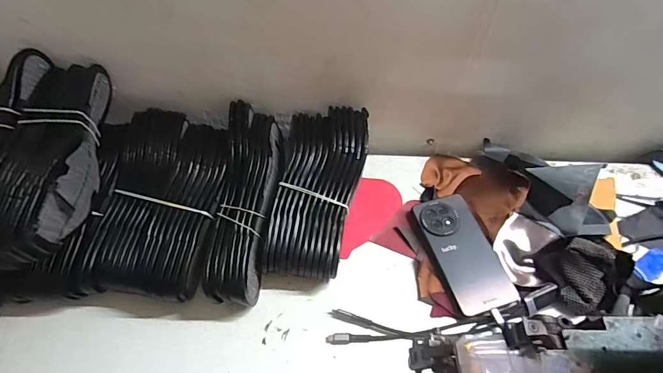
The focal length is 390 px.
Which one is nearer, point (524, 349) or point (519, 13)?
point (524, 349)

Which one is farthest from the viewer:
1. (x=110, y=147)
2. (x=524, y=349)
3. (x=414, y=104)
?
(x=414, y=104)

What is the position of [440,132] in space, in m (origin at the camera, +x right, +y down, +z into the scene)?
(0.179, -0.088, 0.643)

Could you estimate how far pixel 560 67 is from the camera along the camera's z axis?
0.53 metres

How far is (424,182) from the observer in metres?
0.60

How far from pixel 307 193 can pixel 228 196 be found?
0.332 ft

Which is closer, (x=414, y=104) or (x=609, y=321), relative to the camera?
(x=609, y=321)

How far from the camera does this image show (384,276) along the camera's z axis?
516 mm

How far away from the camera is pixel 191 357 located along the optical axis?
17.96 inches

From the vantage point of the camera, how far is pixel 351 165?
52.1cm

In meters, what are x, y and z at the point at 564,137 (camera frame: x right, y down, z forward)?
(0.386, -0.082, 0.649)

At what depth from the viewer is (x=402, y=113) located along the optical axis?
61.1cm

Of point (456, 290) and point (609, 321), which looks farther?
point (456, 290)

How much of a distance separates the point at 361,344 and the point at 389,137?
32.4 centimetres

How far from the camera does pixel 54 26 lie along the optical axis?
0.48 metres

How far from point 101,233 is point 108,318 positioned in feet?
0.34

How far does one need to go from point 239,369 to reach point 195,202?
20.4cm

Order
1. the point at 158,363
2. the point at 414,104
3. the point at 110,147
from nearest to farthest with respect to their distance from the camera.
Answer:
the point at 158,363
the point at 110,147
the point at 414,104

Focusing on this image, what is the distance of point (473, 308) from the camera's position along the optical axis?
1.564 ft

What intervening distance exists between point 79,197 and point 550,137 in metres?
0.68

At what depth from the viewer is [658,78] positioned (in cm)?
55.0

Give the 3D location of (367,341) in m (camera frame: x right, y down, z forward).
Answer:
(0.043, 0.183, 0.464)

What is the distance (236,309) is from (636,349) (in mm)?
397
